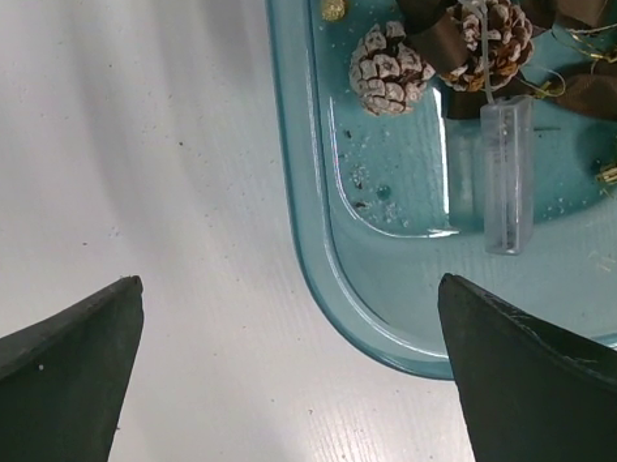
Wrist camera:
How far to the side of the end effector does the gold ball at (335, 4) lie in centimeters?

Something like 2.1 cm right.

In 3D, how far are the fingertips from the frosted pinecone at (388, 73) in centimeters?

11.7 cm.

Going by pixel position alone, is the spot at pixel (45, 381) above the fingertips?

No.

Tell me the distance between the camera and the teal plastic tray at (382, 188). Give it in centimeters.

Somewhere near 27.4 cm.

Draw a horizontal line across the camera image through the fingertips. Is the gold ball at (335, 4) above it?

Yes.

